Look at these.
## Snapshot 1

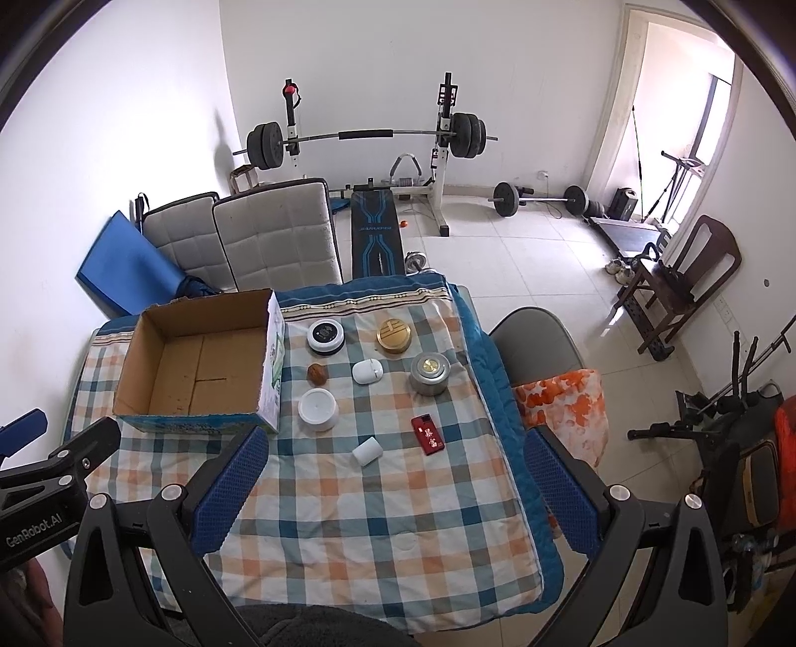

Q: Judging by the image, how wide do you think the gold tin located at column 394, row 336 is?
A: 67 mm
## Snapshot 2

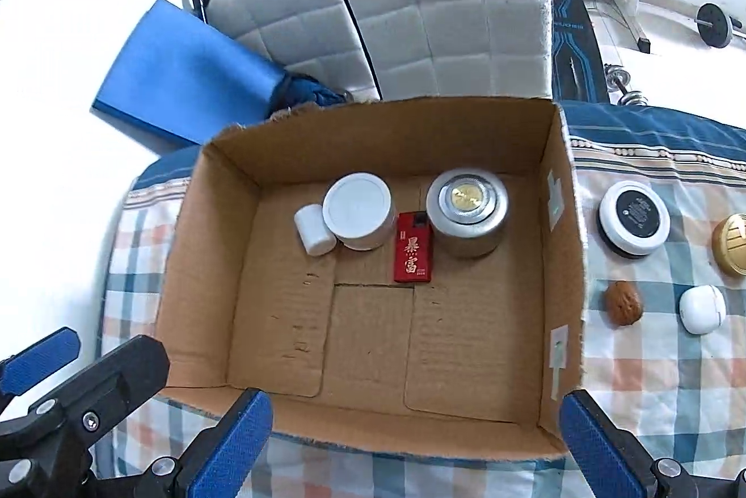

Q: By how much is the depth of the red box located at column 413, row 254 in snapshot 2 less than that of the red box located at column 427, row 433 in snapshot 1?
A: 175 mm
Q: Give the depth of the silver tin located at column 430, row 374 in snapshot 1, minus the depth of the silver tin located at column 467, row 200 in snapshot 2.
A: 254 mm
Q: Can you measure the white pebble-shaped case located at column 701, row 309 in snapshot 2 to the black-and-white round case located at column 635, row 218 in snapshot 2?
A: 109 mm
